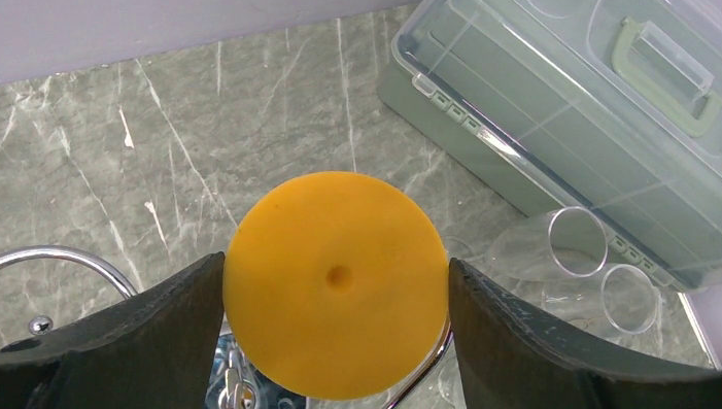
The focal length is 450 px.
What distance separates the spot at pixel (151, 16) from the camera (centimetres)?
approximately 44.3 cm
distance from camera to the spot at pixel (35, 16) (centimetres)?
approximately 38.8 cm
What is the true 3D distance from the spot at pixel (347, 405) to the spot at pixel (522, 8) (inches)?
approximately 16.2 in
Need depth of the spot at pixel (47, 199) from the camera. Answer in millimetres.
approximately 431 mm
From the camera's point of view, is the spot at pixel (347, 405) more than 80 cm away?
no
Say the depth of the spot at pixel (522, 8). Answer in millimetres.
approximately 365 mm
